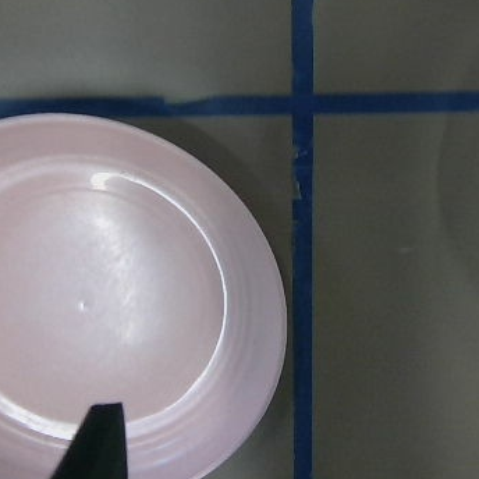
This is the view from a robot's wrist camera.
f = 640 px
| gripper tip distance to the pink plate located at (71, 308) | 18.1 cm |
